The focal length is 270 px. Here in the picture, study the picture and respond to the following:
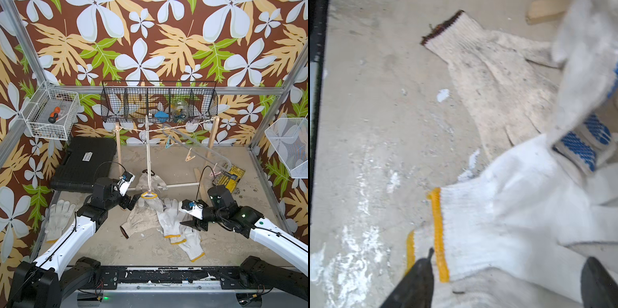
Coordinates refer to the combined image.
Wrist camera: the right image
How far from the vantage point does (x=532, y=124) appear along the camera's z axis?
0.947 feet

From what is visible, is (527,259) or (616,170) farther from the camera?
(616,170)

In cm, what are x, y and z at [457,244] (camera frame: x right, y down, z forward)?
(-0.3, 6.6, 22.4)

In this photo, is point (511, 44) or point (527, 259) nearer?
point (527, 259)

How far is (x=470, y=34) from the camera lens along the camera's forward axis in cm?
32.2

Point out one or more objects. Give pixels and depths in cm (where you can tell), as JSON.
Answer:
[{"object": "top glove", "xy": [516, 213], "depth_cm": 23.8}, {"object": "yellow-cuffed glove", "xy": [595, 24]}]

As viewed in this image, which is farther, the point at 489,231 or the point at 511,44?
the point at 511,44

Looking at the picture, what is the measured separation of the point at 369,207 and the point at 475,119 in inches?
5.10

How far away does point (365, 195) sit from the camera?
0.27 m

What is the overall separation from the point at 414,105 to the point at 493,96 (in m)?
0.09

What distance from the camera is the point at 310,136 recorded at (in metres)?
0.29

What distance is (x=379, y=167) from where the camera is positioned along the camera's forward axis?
28.2 centimetres

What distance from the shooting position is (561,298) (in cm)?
21.4

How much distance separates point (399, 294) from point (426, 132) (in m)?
0.22

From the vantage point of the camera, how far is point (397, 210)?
269mm

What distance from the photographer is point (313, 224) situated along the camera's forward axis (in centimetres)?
26.9

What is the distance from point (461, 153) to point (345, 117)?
0.13 m

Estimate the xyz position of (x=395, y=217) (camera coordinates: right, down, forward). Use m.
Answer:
(-0.060, 0.053, 0.267)
